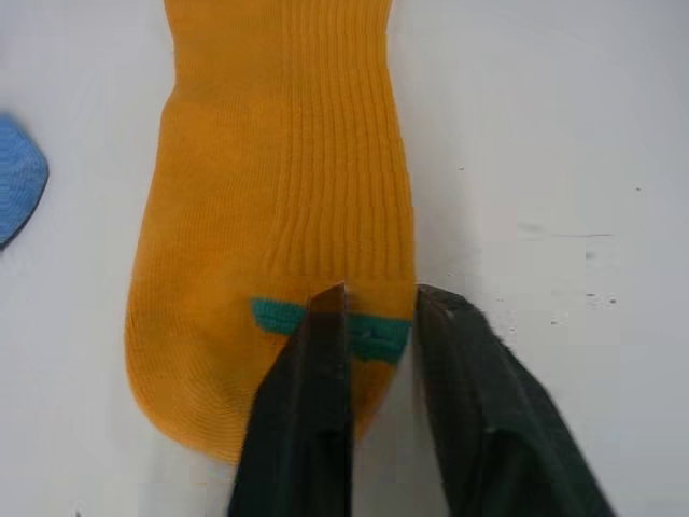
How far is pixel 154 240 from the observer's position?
0.114 meters

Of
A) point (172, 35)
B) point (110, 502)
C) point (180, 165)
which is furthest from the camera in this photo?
point (172, 35)

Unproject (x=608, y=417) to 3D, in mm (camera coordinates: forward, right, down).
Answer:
(88, 55, 34)

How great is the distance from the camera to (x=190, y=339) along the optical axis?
0.327 feet

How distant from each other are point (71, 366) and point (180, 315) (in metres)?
0.035

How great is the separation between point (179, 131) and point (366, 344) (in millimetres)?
88

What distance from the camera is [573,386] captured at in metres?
0.091

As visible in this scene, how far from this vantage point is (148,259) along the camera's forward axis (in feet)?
0.364

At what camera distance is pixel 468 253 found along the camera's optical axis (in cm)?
10.7

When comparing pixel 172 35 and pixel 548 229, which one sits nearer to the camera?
pixel 548 229

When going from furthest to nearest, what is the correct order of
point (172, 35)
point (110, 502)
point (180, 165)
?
point (172, 35) → point (180, 165) → point (110, 502)

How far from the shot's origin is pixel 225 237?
110 millimetres

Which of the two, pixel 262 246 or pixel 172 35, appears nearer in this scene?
pixel 262 246

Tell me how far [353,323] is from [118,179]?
0.096 m

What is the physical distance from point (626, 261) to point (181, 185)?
0.118 metres

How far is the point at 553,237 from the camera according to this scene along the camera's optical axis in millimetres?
107

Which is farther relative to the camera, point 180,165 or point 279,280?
point 180,165

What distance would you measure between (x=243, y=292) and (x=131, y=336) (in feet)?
0.097

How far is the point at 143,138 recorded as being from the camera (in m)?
0.144

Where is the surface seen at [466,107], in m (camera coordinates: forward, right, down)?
(0.126, 0.036, -0.044)

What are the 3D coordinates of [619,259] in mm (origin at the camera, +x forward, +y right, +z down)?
(103, 67, 1)

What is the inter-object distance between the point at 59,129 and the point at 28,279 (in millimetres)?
62

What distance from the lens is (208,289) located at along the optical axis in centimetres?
10.4
